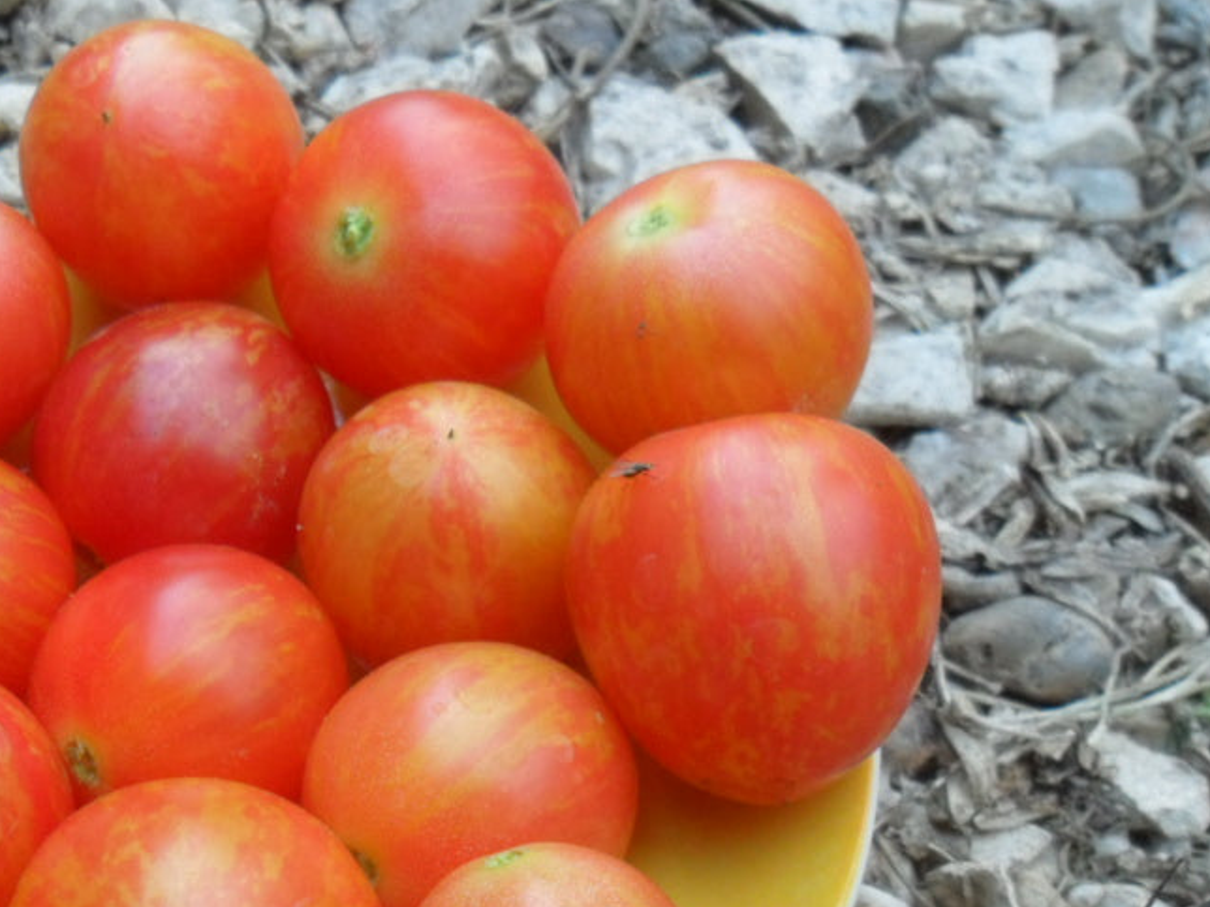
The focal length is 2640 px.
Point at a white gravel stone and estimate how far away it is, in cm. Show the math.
Pixel: (652, 134)
Endpoints: (587, 147), (731, 119)
Size in the image = sqrt((731 - 587)^2 + (147 - 119)^2) = 147 px
True size ≈ 2.9 cm
Depth = focal length * true size / size in the image = 2640 * 2.9 / 147 = 52.1 cm
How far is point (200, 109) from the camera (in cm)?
39.8
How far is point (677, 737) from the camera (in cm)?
35.2
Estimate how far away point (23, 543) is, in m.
0.381
